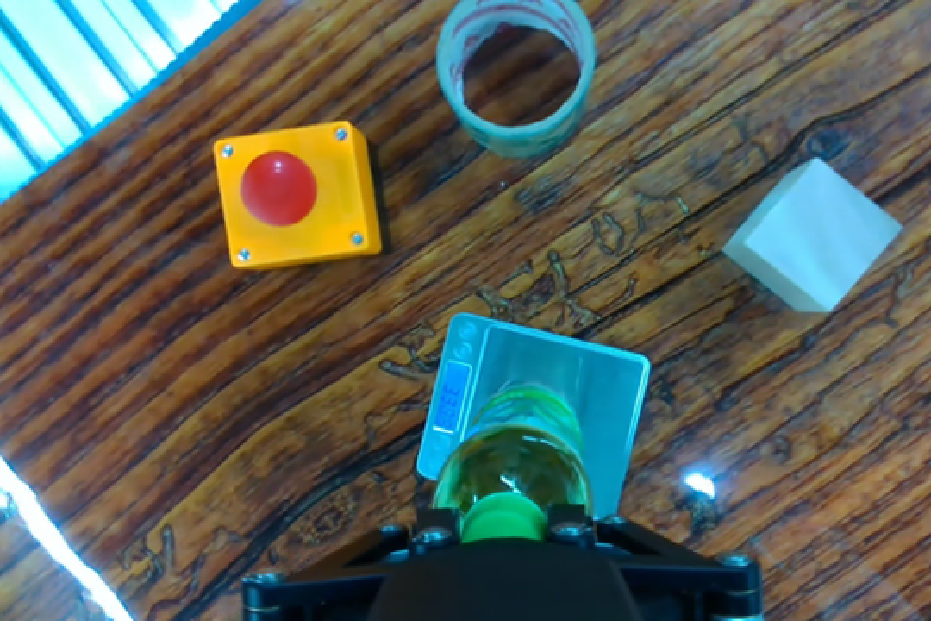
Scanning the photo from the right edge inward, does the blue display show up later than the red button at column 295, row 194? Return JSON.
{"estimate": "no"}

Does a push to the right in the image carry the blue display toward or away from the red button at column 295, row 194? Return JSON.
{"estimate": "away from"}

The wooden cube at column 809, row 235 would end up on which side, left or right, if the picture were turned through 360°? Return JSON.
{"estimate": "right"}

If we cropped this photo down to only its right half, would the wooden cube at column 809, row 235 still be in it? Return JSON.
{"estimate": "yes"}

